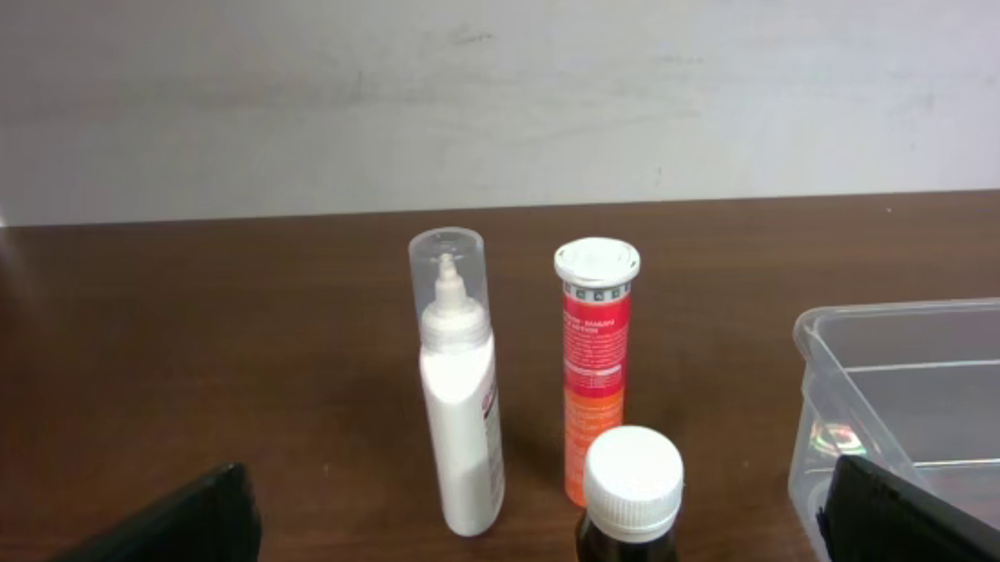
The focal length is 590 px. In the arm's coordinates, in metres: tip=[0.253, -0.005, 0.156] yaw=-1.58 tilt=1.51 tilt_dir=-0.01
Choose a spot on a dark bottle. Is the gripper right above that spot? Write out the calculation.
Dark bottle: pixel (627, 559)
Spot straight below the gripper: below the picture
Offset right in the picture ≈ 0.024 m
Offset up in the picture ≈ 0.047 m
Picture right, in the arm's axes = (cos(yaw), sin(yaw)) = (cos(-1.58), sin(-1.58)) = (-0.009, -1.000)
Picture up, in the arm's axes = (-sin(yaw), cos(yaw)) = (1.000, -0.009)
Move = offset right × picture right + offset up × picture up = 0.024 × (-0.009, -1.000) + 0.047 × (1.000, -0.009) = (0.047, -0.024) m
Target = tip + move = (0.253, -0.005) + (0.047, -0.024) = (0.300, -0.029) m
Distance to move = √(0.047² + (-0.024)²) = 0.053 m
Lined up (within 0.02 m)? 0.053 ≥ 0.02, so no
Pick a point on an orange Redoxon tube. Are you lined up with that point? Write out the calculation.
Orange Redoxon tube: pixel (595, 261)
Spot straight below the gripper: below the picture
Offset right in the picture ≈ 0.019 m
Offset up in the picture ≈ 0.143 m
Picture right, in the arm's axes = (cos(yaw), sin(yaw)) = (cos(-1.58), sin(-1.58)) = (-0.009, -1.000)
Picture up, in the arm's axes = (-sin(yaw), cos(yaw)) = (1.000, -0.009)
Move = offset right × picture right + offset up × picture up = 0.019 × (-0.009, -1.000) + 0.143 × (1.000, -0.009) = (0.143, -0.020) m
Target = tip + move = (0.253, -0.005) + (0.143, -0.020) = (0.396, -0.025) m
Distance to move = √(0.143² + (-0.020)²) = 0.144 m
Lined up (within 0.02 m)? 0.144 ≥ 0.02, so no
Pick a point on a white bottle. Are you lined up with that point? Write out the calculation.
White bottle: pixel (459, 379)
Spot straight below the gripper: below the picture
Offset right in the picture ≈ -0.036 m
Offset up in the picture ≈ 0.123 m
Picture right, in the arm's axes = (cos(yaw), sin(yaw)) = (cos(-1.58), sin(-1.58)) = (-0.009, -1.000)
Picture up, in the arm's axes = (-sin(yaw), cos(yaw)) = (1.000, -0.009)
Move = offset right × picture right + offset up × picture up = -0.036 × (-0.009, -1.000) + 0.123 × (1.000, -0.009) = (0.123, 0.035) m
Target = tip + move = (0.253, -0.005) + (0.123, 0.035) = (0.376, 0.030) m
Distance to move = √(0.123² + 0.035²) = 0.128 m
Lined up (within 0.02 m)? 0.128 ≥ 0.02, so no
